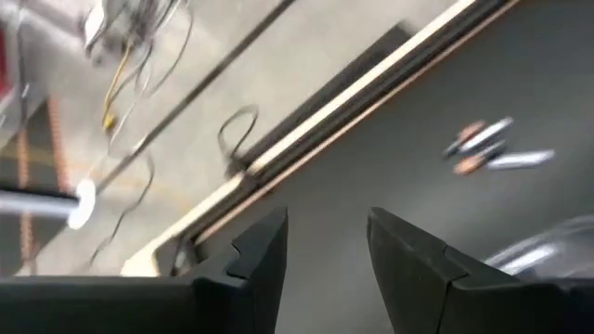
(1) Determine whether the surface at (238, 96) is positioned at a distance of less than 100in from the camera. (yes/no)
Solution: yes
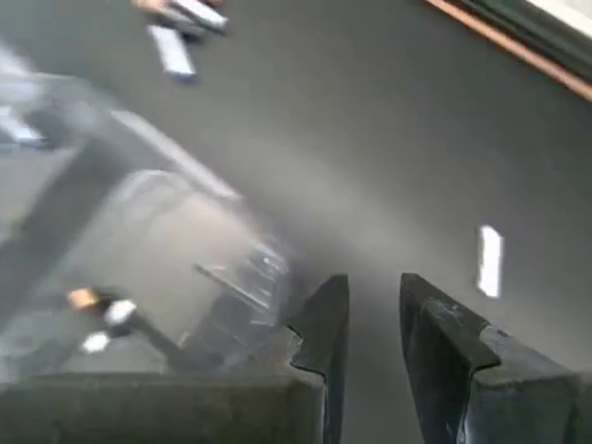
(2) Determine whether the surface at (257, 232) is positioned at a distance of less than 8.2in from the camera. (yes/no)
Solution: no
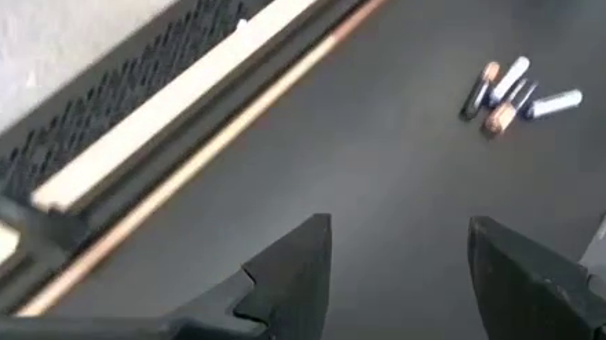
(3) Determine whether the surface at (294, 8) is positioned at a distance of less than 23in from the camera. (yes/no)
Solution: yes
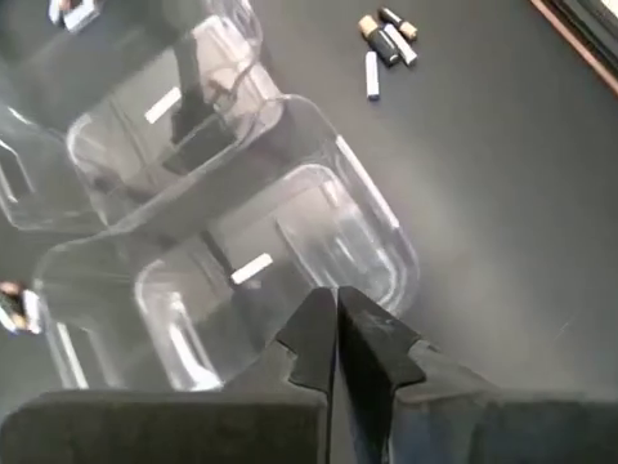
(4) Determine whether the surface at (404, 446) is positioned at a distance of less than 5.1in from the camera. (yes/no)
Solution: yes
